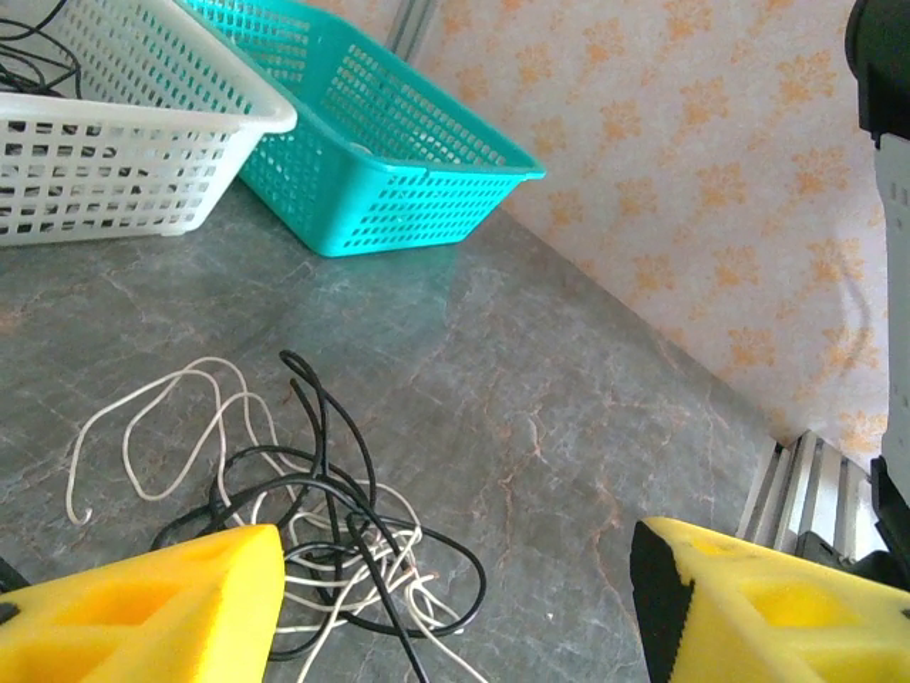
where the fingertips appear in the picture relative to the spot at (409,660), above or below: above
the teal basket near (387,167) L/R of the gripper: left
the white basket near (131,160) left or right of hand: left
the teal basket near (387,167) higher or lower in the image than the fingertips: higher
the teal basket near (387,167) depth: 0.359m
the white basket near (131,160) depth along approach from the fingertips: 0.234m
